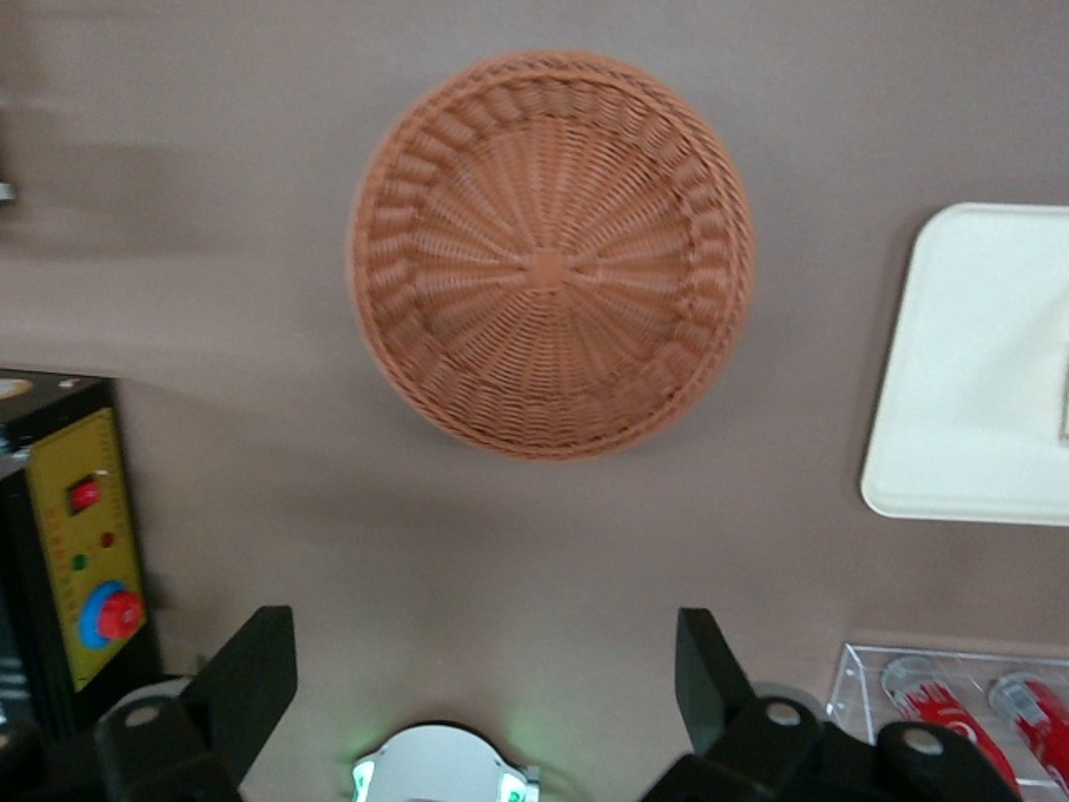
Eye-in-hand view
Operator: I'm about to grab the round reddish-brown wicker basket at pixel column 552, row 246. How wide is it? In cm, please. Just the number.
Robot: 28.5
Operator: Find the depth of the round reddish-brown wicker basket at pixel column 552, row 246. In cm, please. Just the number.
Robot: 50.1
